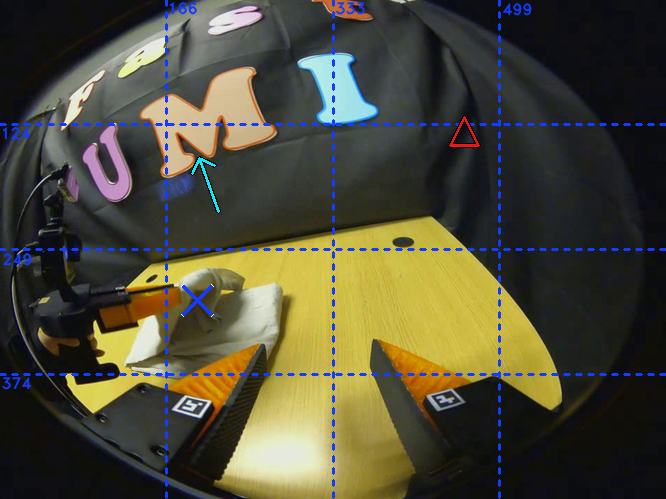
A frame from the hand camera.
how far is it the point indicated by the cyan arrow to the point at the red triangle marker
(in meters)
Roughly 0.817 m.

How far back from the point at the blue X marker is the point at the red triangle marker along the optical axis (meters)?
The point at the red triangle marker is 0.177 m farther back.

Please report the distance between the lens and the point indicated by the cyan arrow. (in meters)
0.514 m from the camera.

